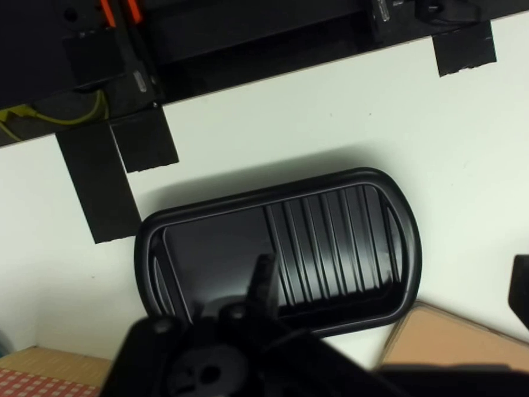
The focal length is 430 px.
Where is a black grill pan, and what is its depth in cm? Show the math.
Position in the image: (278, 241)
Opposite edges: (139, 293), (419, 237)
Size in pixels = sqrt((419 - 139)^2 + (293 - 237)^2) = 286 px
True size ≈ 25.6 cm
Distance from the camera = focal length * true size / size in pixels = 430 * 25.6 / 286 = 38.5 cm
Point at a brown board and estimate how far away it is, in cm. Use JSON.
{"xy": [457, 340], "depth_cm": 42.6}
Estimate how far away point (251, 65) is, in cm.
40.8
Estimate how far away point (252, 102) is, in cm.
37.8
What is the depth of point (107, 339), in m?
0.44
